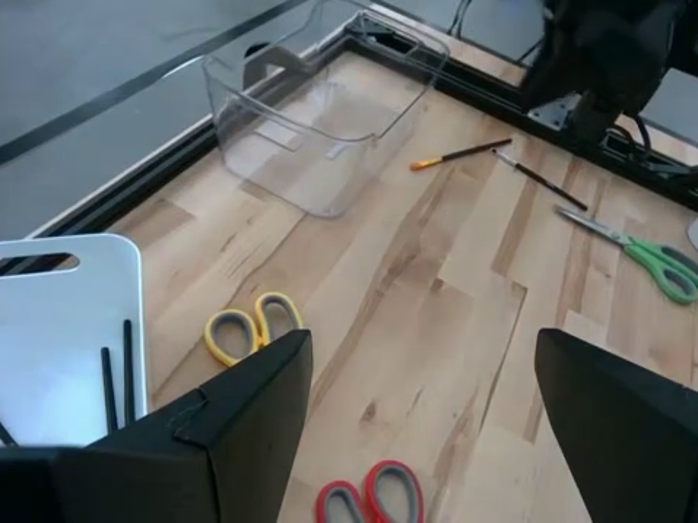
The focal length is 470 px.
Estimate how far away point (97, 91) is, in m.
1.805
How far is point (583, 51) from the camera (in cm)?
39.5
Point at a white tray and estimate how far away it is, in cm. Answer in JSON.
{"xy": [22, 326], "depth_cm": 34.0}
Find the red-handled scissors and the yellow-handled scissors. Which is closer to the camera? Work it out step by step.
Red-handled scissors: at (392, 469), depth ≈ 33.5 cm
Yellow-handled scissors: at (275, 319), depth ≈ 39.2 cm
Comparison: 33.5 < 39.2
Answer: red-handled scissors
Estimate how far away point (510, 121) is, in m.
0.669
